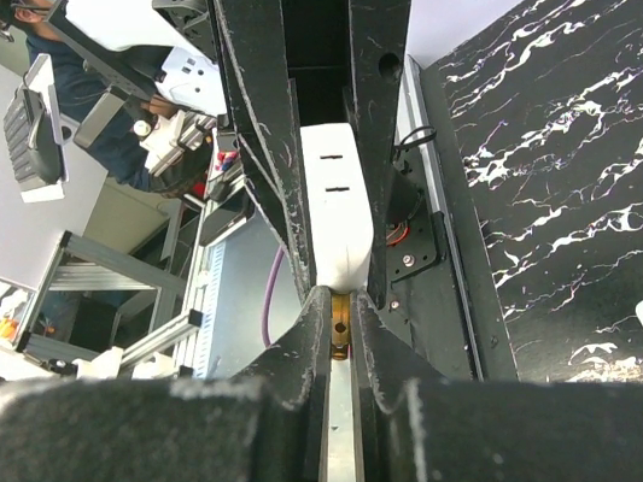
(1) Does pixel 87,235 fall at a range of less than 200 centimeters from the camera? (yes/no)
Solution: No.
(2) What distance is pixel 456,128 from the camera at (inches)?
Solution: 24.0 inches.
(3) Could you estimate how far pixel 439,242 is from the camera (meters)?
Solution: 0.536 meters.
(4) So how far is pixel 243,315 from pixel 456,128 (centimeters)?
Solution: 44.0 centimeters.
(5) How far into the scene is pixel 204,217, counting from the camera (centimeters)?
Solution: 104.6 centimeters.
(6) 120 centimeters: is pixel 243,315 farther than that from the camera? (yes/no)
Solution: No.
